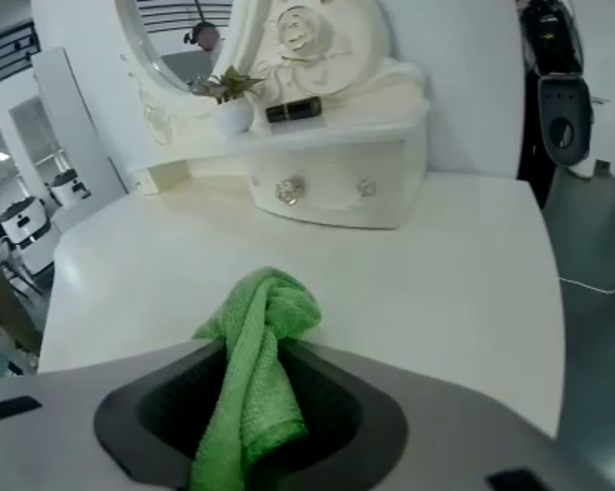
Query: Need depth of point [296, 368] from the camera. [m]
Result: That's 0.090 meters.
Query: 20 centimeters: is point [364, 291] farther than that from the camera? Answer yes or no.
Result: no
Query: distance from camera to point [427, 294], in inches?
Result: Maybe 5.5 inches.
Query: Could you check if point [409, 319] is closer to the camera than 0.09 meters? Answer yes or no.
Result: no
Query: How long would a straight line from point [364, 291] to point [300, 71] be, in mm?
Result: Straight line: 262 millimeters.
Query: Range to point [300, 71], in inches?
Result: I'd say 9.2 inches.
